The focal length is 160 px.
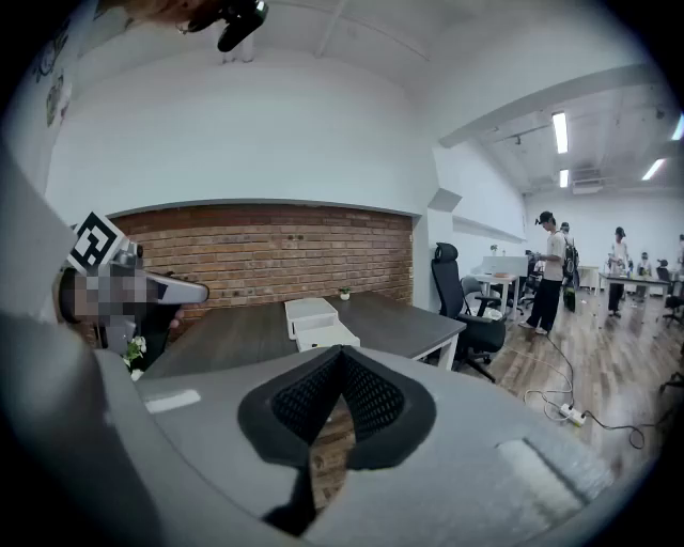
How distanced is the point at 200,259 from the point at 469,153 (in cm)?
328.8

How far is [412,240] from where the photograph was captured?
4.772ft

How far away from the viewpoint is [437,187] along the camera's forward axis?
3.676 feet

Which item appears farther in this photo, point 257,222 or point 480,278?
point 480,278

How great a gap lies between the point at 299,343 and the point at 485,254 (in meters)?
2.921

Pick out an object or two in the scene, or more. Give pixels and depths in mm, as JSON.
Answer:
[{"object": "box", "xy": [313, 313], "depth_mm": 613}]

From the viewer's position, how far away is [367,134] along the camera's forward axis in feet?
3.461

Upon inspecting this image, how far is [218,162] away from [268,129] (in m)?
0.385

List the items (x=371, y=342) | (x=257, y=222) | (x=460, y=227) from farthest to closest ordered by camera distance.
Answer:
(x=460, y=227), (x=257, y=222), (x=371, y=342)

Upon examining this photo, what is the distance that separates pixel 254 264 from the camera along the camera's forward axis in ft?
3.182

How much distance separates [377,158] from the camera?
3.611ft

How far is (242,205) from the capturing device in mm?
909

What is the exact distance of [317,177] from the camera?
951 mm

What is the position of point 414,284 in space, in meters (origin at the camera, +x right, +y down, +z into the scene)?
(0.720, 0.164, 1.486)

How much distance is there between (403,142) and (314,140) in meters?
0.835

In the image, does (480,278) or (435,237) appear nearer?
(435,237)

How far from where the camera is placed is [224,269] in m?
0.899

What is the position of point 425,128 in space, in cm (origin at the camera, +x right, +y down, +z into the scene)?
(81.9, -133.1, 115.0)
